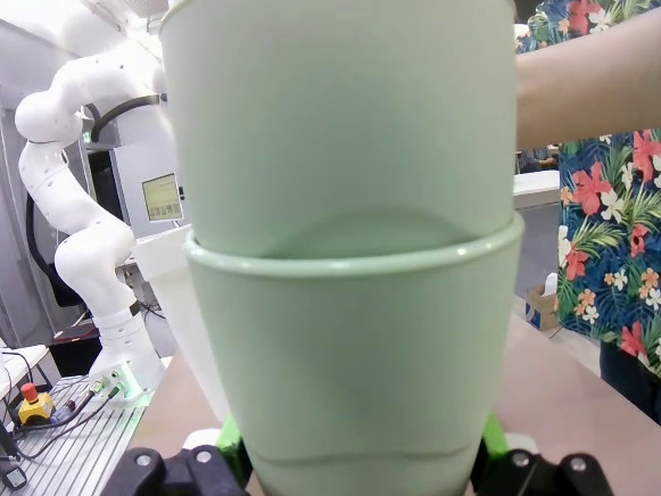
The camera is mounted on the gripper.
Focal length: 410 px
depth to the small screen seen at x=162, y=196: 3256 mm
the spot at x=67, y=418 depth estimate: 725 mm
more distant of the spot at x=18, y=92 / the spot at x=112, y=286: the spot at x=18, y=92
